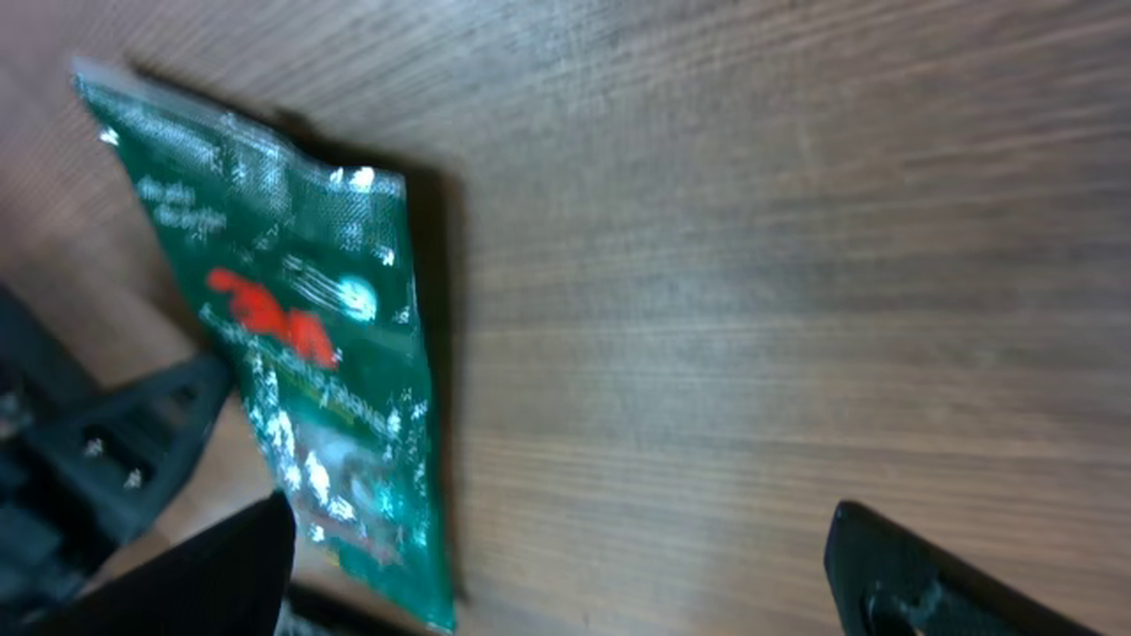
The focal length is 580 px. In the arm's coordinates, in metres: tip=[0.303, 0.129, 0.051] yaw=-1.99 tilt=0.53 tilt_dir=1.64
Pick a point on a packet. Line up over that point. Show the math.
Packet: at (280, 227)
Going straight down, the gripper lands at: (682, 316)
Offset right in the image ≈ -0.132 m
Offset up in the image ≈ -0.006 m, after correcting for the viewing angle (in raw pixels, the point is above the landing spot)
Image right, in the arm's axes = (cos(yaw), sin(yaw)) = (cos(-1.99), sin(-1.99)) = (-0.407, -0.913)
Image up, in the arm's axes = (-sin(yaw), cos(yaw)) = (0.913, -0.407)
Move = offset right * image right + offset up * image up = -0.132 * (-0.407, -0.913) + (-0.006) * (0.913, -0.407) = (0.048, 0.123) m
Goal = tip + move = (0.303, 0.129) + (0.048, 0.123) = (0.351, 0.252) m
Distance to move = sqrt(0.048^2 + 0.123^2) = 0.132 m
Lined up before moving (within 0.02 m)? 0.132 >= 0.02, so no
